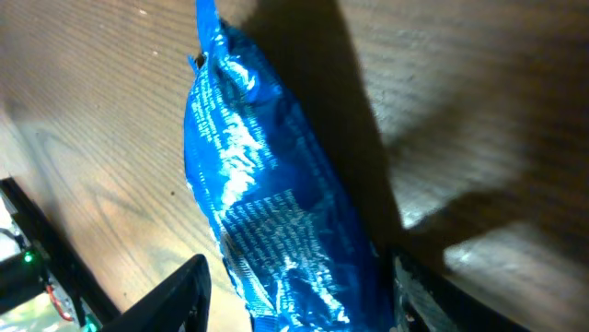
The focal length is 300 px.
### Horizontal and vertical move so the jaws point at the blue packet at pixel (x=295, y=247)?
Right: 0.1 inches; up: 0.7 inches

